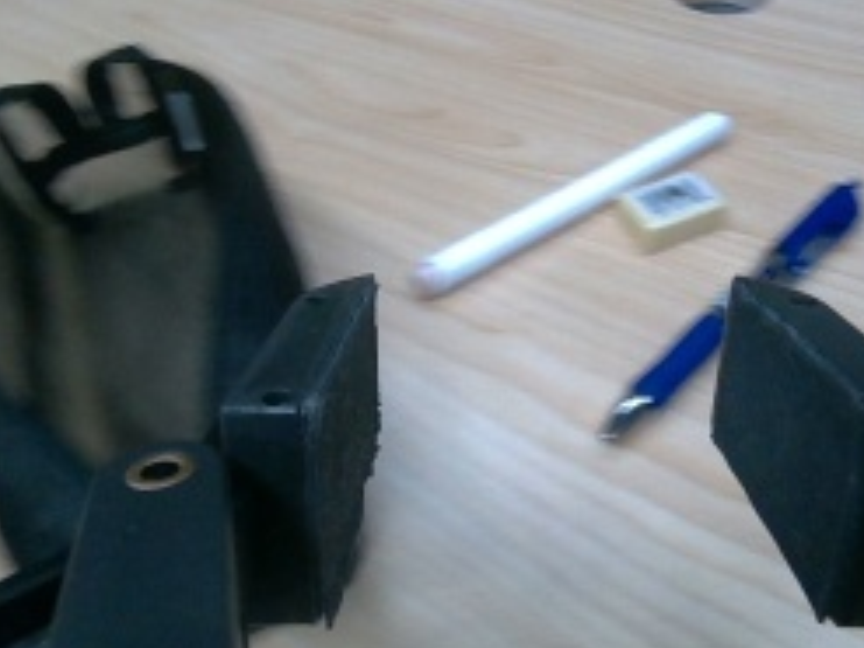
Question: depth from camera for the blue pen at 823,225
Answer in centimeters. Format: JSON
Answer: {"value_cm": 26.2}

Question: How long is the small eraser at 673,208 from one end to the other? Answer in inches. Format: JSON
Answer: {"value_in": 1.4}

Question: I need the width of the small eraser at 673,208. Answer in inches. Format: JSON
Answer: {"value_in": 0.9}

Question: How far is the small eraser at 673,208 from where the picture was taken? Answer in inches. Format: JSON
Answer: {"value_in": 10.6}

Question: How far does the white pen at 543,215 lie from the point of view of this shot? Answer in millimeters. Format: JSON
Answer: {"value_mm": 273}

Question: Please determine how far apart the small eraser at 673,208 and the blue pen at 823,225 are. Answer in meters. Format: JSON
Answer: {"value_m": 0.051}

